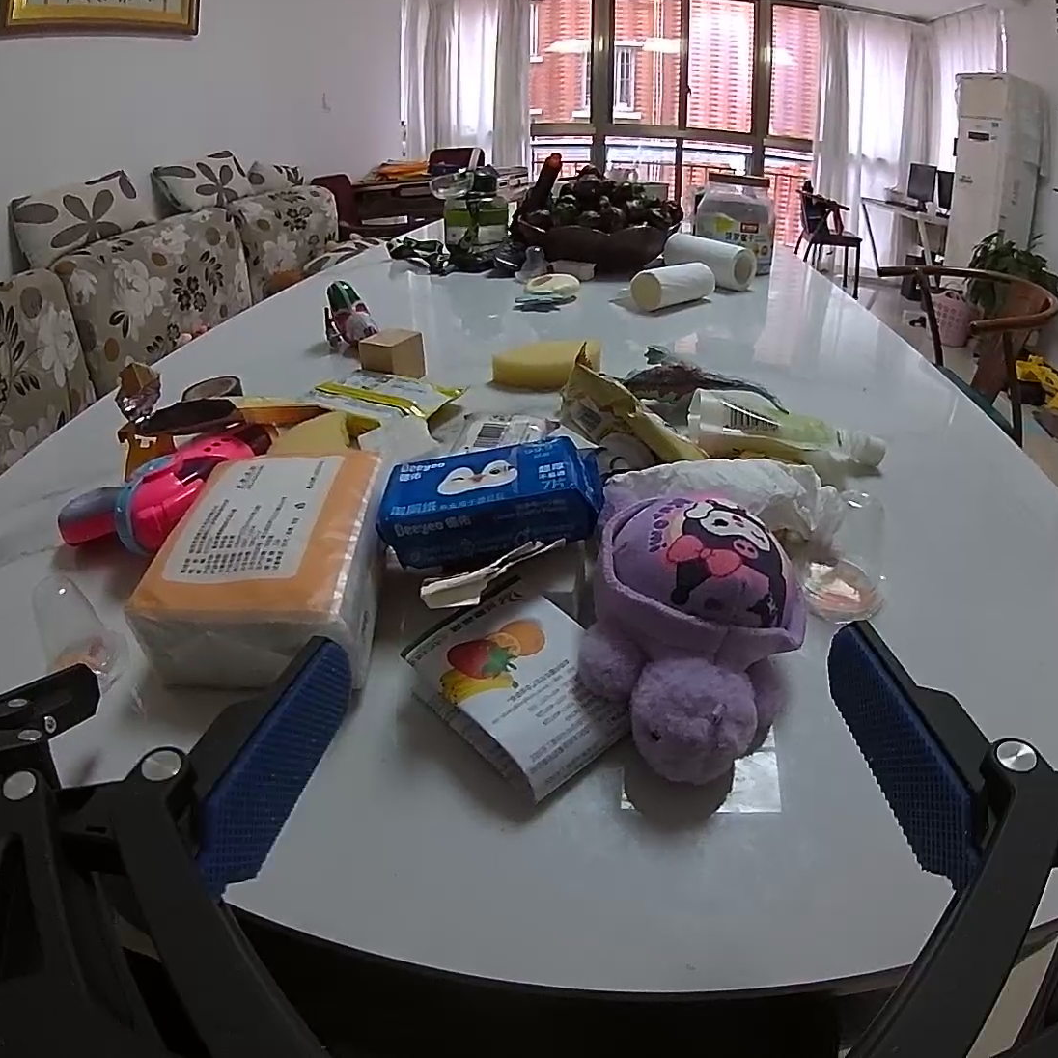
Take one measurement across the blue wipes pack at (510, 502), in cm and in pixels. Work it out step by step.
True span ≈ 8.6 cm
Edges: (378, 526), (603, 486)
Span in pixels = √((603 - 378)² + (526 - 486)²) = 229 px
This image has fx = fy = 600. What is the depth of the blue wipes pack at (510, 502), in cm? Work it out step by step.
Distance = focal length · true span / span in pixels = 600 · 8.6 / 229 = 22.5 cm
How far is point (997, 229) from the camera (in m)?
2.559
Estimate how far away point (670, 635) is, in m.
0.170
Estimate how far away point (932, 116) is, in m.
3.383
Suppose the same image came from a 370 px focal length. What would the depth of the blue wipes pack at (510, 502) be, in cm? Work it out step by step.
Distance = focal length · true span / span in pixels = 370 · 8.6 / 229 = 13.9 cm
